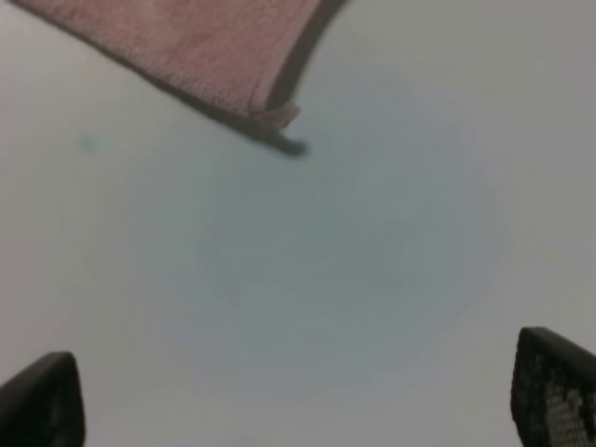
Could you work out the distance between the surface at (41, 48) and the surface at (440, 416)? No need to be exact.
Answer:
roughly 27 cm
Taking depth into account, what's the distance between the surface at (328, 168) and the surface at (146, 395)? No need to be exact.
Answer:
Straight line: 14 cm.
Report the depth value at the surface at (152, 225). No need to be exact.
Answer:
Somewhere near 27 cm.
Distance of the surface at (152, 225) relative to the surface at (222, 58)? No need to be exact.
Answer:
My estimate is 9 cm.
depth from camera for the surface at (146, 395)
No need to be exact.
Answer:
Maybe 28 cm.
